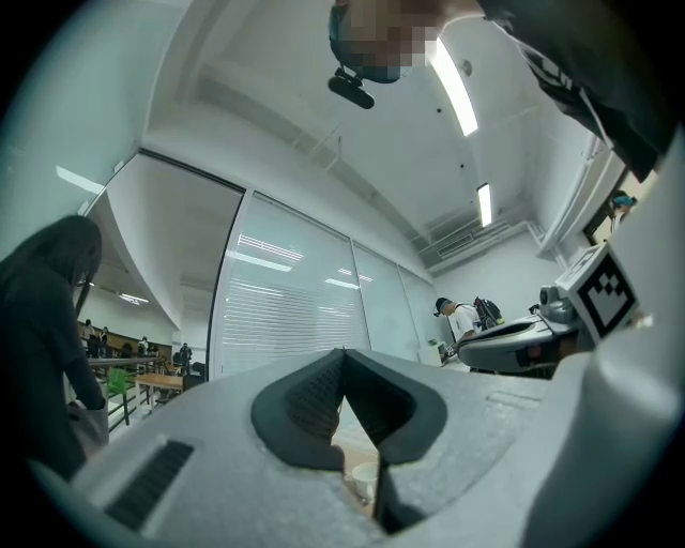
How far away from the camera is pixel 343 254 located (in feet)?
4.96

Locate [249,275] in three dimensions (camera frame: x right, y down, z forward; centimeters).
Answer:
(-50.6, 1.1, 81.4)

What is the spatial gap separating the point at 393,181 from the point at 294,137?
1.46 meters

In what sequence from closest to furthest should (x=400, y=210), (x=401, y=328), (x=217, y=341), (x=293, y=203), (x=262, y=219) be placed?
(x=217, y=341), (x=262, y=219), (x=293, y=203), (x=401, y=328), (x=400, y=210)

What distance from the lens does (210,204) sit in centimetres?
118.5

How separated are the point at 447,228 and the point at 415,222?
95.7 cm

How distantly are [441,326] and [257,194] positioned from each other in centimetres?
367.8

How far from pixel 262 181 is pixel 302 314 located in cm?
105.6

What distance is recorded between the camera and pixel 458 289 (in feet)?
10.92

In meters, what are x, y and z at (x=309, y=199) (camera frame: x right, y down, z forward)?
(-0.311, -0.708, 1.445)

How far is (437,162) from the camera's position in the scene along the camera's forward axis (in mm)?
1854

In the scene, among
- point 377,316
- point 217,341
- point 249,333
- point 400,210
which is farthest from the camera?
point 400,210

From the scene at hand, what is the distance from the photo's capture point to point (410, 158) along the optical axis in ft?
5.99

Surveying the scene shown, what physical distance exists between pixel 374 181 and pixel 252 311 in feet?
7.35

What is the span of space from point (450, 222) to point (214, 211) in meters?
3.97

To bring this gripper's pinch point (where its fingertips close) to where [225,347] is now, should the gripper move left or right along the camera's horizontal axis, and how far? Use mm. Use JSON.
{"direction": "left", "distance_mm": 528}

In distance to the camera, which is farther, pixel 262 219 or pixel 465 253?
pixel 465 253

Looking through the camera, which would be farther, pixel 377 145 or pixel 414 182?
pixel 414 182

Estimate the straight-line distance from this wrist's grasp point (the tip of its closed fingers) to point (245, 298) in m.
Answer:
0.82

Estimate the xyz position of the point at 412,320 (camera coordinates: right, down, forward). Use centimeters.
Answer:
(94.4, 63.3, 203.0)

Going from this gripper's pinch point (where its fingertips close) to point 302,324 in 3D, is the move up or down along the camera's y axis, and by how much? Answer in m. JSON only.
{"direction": "down", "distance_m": 0.255}

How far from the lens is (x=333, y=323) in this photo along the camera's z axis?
1.10 metres

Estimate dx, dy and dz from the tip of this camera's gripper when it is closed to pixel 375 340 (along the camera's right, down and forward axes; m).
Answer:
(0.275, 0.530, 1.213)

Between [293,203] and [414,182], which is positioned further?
[414,182]

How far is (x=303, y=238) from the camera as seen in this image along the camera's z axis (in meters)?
1.23

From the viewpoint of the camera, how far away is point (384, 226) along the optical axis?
2.67 metres

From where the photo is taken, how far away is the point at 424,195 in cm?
238.8
